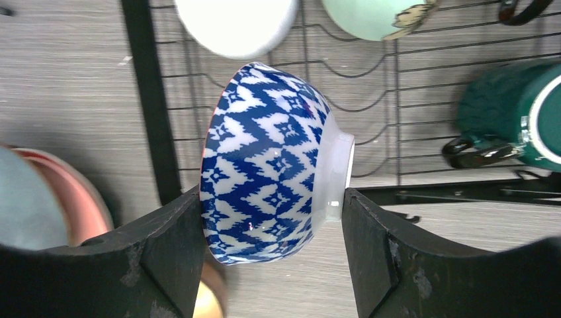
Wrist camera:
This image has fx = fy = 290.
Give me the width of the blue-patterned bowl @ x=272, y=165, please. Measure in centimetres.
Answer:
6.8 centimetres
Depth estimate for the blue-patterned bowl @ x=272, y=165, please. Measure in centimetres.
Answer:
11.6 centimetres
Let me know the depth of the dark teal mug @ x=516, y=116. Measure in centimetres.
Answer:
20.7 centimetres
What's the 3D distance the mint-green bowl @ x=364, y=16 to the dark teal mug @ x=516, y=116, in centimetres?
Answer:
14.2 centimetres
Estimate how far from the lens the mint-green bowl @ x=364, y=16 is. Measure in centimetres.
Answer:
24.9 centimetres
